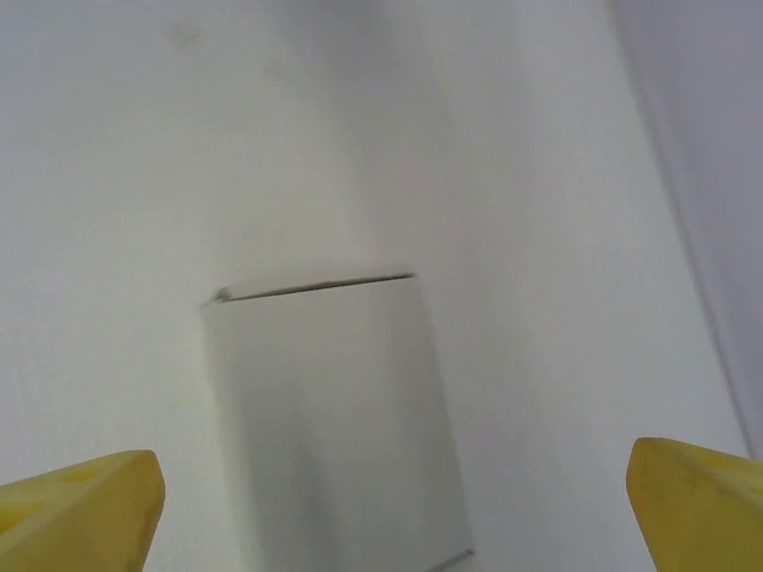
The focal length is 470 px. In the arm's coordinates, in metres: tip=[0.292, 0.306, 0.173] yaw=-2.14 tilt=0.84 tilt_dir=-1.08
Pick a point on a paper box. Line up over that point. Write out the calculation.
Paper box: pixel (334, 405)
Where the gripper would land: (235, 430)
Offset right in the picture ≈ 0.052 m
Offset up in the picture ≈ 0.012 m
Picture right, in the arm's axes = (cos(yaw), sin(yaw)) = (cos(-2.14), sin(-2.14)) = (-0.539, -0.842)
Picture up, in the arm's axes = (-sin(yaw), cos(yaw)) = (0.842, -0.539)
Move = offset right × picture right + offset up × picture up = 0.052 × (-0.539, -0.842) + 0.012 × (0.842, -0.539) = (-0.018, -0.050) m
Goal = tip + move = (0.292, 0.306) + (-0.018, -0.050) = (0.274, 0.256) m
Length of the move = √((-0.018)² + (-0.050)²) = 0.053 m
Lined up to begin with (within 0.02 m)? 0.053 ≥ 0.02, so no
